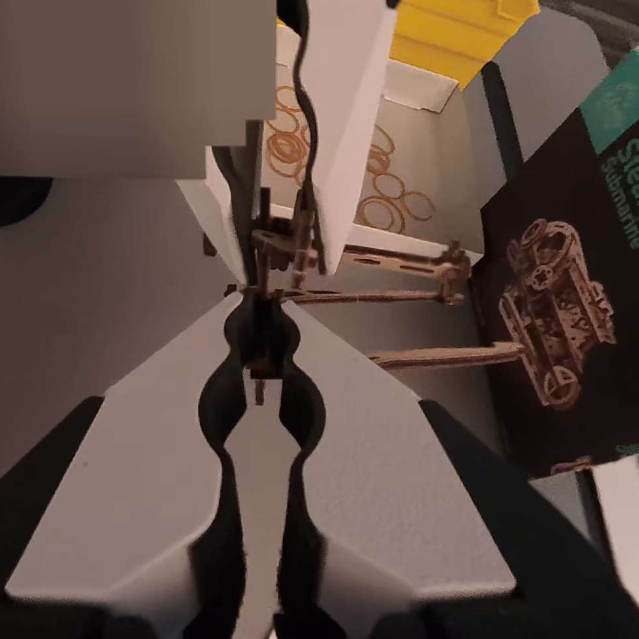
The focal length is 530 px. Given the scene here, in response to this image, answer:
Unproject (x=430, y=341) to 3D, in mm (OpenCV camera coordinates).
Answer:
(76, 17, 387)

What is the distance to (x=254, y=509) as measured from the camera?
0.947ft

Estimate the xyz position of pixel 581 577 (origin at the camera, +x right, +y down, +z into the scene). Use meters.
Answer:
(0.032, 0.032, 0.068)

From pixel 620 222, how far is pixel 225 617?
0.29 metres

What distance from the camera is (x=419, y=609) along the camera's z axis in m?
0.06

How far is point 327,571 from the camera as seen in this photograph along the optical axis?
0.07m

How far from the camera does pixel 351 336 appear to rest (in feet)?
1.20

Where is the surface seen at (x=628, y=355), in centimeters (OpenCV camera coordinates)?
(15.4, 1.9, 28.5)

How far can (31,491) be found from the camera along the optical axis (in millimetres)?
73

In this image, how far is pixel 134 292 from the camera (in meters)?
0.32

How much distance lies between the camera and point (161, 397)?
0.304 feet

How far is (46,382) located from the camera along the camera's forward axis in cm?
27.8

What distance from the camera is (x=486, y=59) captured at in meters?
0.47
